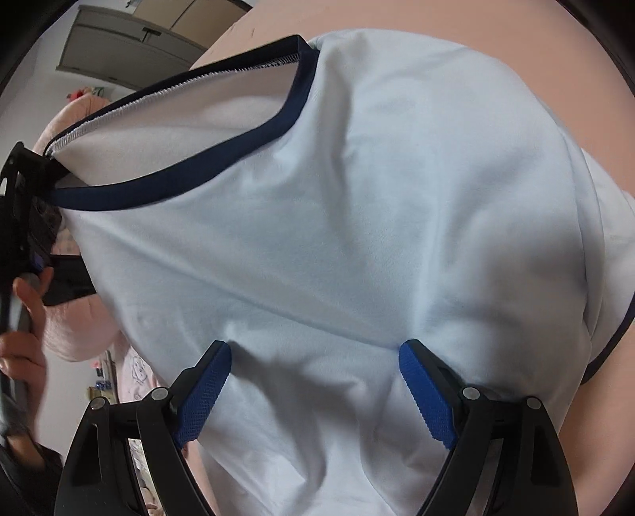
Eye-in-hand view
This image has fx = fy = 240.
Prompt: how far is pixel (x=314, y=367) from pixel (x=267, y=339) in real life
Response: 1.1 inches.

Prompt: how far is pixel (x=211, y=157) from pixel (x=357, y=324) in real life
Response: 5.2 inches.

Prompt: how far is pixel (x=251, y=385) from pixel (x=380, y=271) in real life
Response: 3.7 inches.

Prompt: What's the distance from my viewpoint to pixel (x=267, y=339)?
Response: 5.0 inches.

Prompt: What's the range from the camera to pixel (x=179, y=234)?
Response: 5.1 inches.

